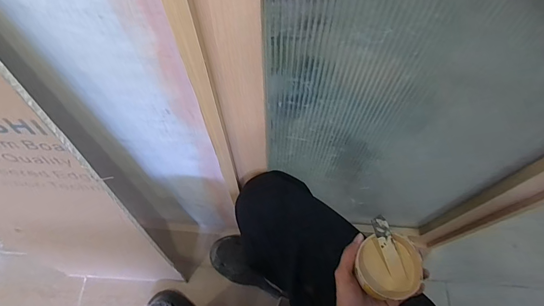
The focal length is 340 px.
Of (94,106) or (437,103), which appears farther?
(437,103)

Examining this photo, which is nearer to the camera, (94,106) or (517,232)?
(94,106)

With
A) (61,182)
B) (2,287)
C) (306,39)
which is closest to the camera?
(306,39)

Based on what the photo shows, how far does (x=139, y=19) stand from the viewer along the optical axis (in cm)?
29.4

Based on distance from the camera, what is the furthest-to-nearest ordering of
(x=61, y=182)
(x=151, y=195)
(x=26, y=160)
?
(x=151, y=195)
(x=61, y=182)
(x=26, y=160)

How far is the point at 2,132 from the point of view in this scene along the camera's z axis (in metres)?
0.378

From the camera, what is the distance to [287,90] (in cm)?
39.9

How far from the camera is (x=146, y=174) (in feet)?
2.129

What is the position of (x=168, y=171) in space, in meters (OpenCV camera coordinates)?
(-0.189, 0.034, 0.628)

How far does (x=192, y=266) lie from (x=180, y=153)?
544 mm

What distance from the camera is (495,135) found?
1.791 ft

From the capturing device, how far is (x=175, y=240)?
99.0cm

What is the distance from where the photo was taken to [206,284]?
0.959 metres

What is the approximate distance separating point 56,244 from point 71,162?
1.297ft

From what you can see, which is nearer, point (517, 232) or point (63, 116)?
point (63, 116)

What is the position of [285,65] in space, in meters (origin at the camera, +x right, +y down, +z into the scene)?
(0.014, -0.092, 0.361)

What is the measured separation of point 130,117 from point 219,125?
12.9 cm

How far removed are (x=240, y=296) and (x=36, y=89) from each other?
74.8cm

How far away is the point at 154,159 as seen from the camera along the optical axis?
0.579 meters

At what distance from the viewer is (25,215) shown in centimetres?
62.5

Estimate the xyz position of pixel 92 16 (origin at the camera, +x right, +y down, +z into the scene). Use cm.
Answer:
(-15.4, -11.7, 29.6)

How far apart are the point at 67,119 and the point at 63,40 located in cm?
17.2

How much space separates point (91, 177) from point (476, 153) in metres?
0.620
